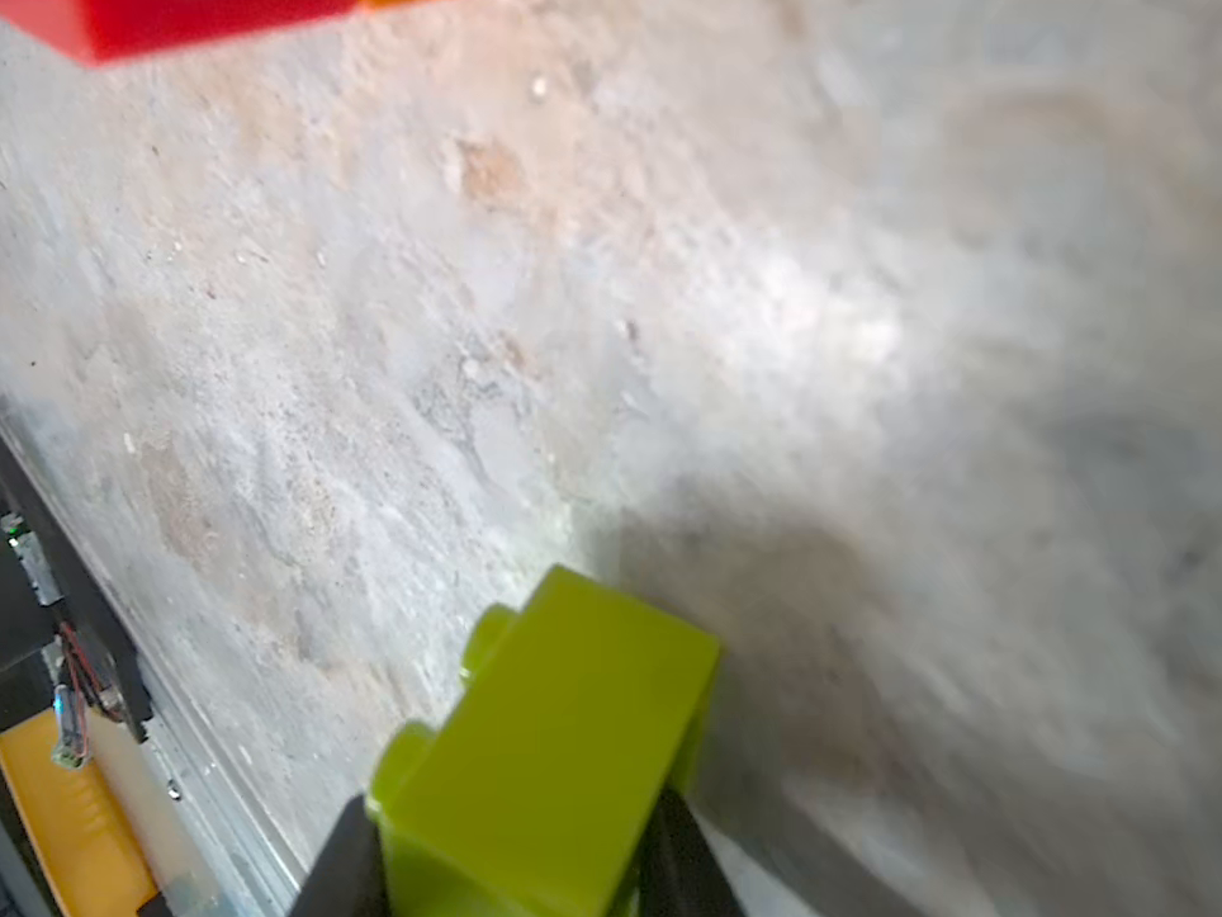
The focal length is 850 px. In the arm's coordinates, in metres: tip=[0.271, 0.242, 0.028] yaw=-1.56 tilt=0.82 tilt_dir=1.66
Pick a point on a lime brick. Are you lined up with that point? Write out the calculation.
Lime brick: at (545, 788)
Where the gripper would land, going straight down: (619, 723)
Offset right in the picture ≈ 0.008 m, ignoring height (the point only appears left of the landing spot because of the viewpoint)
Offset up in the picture ≈ 0.020 m, ignoring height (the point only appears below the landing spot because of the viewpoint)
Picture right, in the arm's axes = (cos(yaw), sin(yaw)) = (cos(-1.56), sin(-1.56)) = (0.011, -1.000)
Picture up, in the arm's axes = (-sin(yaw), cos(yaw)) = (1.000, 0.011)
Move = offset right * picture right + offset up * picture up = 0.008 * (0.011, -1.000) + 0.020 * (1.000, 0.011) = (0.020, -0.008) m
Goal = tip + move = (0.271, 0.242) + (0.020, -0.008) = (0.291, 0.234) m
Length of the move = sqrt(0.020^2 + (-0.008)^2) = 0.022 m
Lined up (within 0.02 m)? 0.022 >= 0.02, so no
